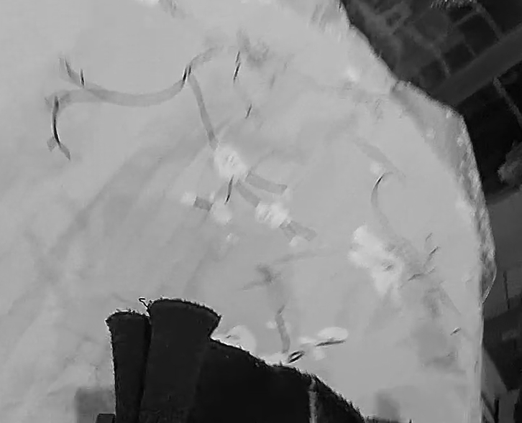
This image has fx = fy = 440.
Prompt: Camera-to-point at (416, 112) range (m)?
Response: 1.282 m or so.

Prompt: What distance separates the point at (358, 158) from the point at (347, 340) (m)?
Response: About 0.180 m, straight-line.

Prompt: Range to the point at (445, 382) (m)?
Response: About 0.335 m from the camera.

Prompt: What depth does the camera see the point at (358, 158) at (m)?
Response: Close to 0.393 m.

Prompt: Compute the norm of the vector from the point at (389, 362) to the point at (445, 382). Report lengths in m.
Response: Estimated: 0.089 m.

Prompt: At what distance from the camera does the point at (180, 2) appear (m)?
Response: Around 0.366 m.

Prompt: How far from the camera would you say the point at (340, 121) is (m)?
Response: The depth is 0.407 m.

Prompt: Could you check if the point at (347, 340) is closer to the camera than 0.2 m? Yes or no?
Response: no

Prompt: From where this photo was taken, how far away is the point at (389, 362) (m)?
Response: About 0.291 m.

